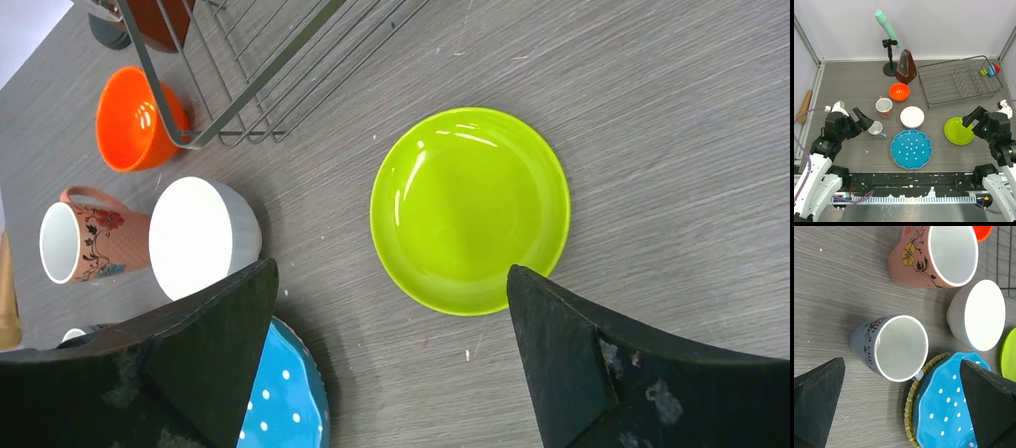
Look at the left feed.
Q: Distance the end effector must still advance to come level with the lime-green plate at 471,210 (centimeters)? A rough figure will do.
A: 12 cm
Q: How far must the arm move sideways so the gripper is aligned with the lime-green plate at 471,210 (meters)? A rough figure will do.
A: Right 0.06 m
